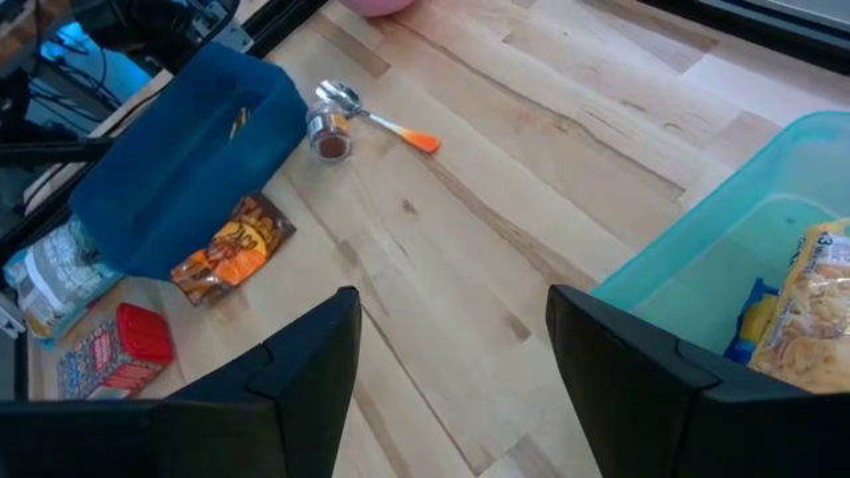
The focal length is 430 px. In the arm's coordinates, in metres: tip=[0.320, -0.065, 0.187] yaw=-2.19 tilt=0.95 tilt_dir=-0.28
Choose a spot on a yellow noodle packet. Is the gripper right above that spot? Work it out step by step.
Yellow noodle packet: pixel (801, 356)
Going straight down, the gripper lands at: (577, 410)
Offset right in the picture: about 0.100 m
Offset up in the picture: about 0.006 m
Picture right, in the arm's axes = (cos(yaw), sin(yaw)) = (cos(-2.19), sin(-2.19)) = (-0.580, -0.814)
Picture up, in the arm's axes = (-sin(yaw), cos(yaw)) = (0.814, -0.580)
Move = offset right * picture right + offset up * picture up = 0.100 * (-0.580, -0.814) + 0.006 * (0.814, -0.580) = (-0.053, -0.085) m
Target = tip + move = (0.320, -0.065) + (-0.053, -0.085) = (0.267, -0.150) m
Length of the move = sqrt((-0.053)^2 + (-0.085)^2) = 0.100 m
Lined up (within 0.02 m)? 0.100 >= 0.02, so no
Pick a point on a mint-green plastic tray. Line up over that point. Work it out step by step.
Mint-green plastic tray: pixel (683, 284)
Going straight down, the gripper lands at: (577, 410)
Offset right in the picture: about 0.075 m
Offset up in the picture: about 0.068 m
Picture right, in the arm's axes = (cos(yaw), sin(yaw)) = (cos(-2.19), sin(-2.19)) = (-0.580, -0.814)
Picture up, in the arm's axes = (-sin(yaw), cos(yaw)) = (0.814, -0.580)
Move = offset right * picture right + offset up * picture up = 0.075 * (-0.580, -0.814) + 0.068 * (0.814, -0.580) = (0.012, -0.100) m
Target = tip + move = (0.320, -0.065) + (0.012, -0.100) = (0.332, -0.165) m
Length of the move = sqrt(0.012^2 + (-0.100)^2) = 0.101 m
Lined up already (within 0.02 m)? 0.101 >= 0.02, so no
